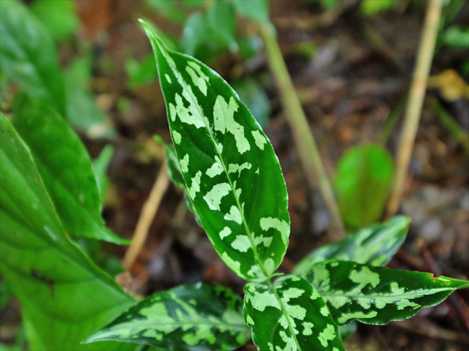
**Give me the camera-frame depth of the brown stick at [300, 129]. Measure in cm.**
~35.4 centimetres.

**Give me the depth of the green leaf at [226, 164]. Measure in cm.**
~18.2 centimetres.

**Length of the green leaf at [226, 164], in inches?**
~4.4 inches.

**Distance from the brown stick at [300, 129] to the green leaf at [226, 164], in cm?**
~18.3 centimetres.

